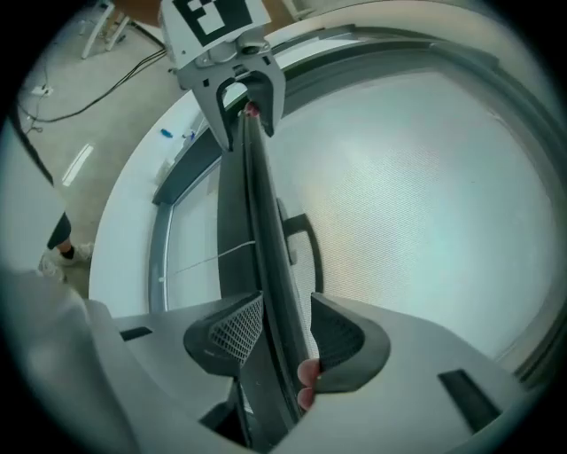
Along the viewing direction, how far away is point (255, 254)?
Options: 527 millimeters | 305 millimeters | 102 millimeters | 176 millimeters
176 millimeters
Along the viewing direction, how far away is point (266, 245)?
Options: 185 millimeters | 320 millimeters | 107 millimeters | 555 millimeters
185 millimeters
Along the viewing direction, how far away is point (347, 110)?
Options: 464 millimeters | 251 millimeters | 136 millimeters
251 millimeters
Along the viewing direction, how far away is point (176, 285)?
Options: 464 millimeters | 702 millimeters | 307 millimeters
464 millimeters
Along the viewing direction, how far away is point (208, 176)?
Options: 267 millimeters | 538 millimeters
538 millimeters
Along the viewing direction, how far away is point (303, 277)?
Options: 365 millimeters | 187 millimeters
187 millimeters
